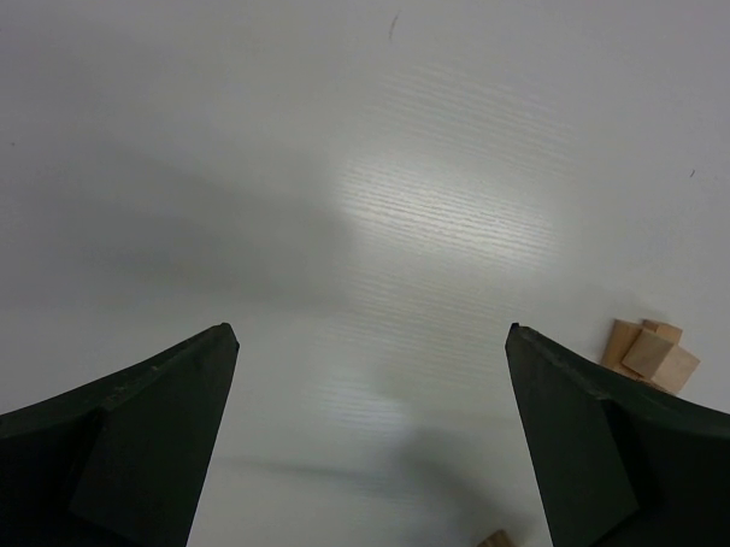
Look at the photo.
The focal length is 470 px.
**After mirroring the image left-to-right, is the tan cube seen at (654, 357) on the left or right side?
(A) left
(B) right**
A

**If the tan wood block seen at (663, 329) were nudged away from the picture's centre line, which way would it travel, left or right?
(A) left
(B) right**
B

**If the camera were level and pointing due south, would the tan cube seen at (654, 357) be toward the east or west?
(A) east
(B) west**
B

